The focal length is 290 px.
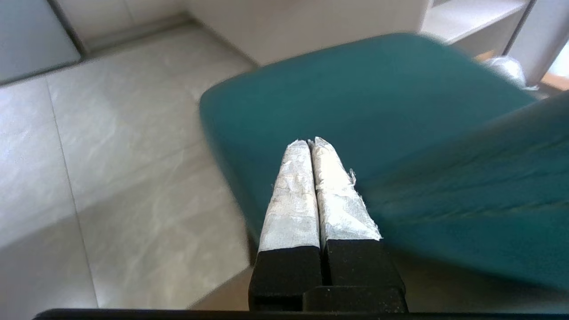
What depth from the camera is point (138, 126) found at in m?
1.356

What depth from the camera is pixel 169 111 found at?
1.422 metres

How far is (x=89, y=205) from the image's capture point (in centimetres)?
105.7

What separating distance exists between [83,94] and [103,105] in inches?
6.31

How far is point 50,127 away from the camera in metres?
1.336

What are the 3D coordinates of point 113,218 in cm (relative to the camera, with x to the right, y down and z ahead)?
(-61.1, 19.5, 102.0)

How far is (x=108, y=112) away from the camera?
1.405 meters

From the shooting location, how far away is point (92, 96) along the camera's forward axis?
1.477 m

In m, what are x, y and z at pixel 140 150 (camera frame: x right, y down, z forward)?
(-0.634, -0.061, 1.260)

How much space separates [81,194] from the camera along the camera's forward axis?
3.603 ft

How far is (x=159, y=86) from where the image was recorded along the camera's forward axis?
154.1 cm

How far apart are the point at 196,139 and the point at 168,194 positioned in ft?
1.021

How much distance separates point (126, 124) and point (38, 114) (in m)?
0.449

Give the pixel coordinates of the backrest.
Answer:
(444, 169)

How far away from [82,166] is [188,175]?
1.512 ft
